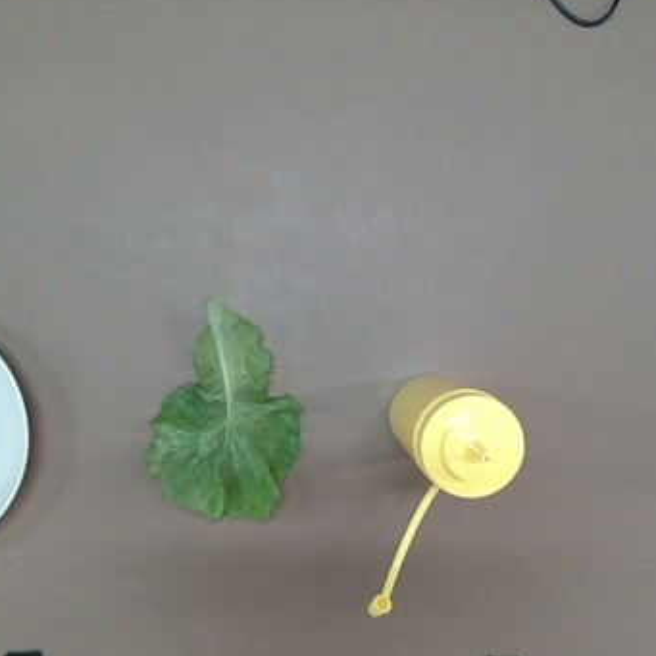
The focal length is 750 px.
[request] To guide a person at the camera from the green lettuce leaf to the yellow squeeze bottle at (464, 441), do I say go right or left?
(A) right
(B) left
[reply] (A) right
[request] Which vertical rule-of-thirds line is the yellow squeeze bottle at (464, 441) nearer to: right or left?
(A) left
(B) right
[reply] (B) right
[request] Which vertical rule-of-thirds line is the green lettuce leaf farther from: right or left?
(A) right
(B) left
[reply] (A) right
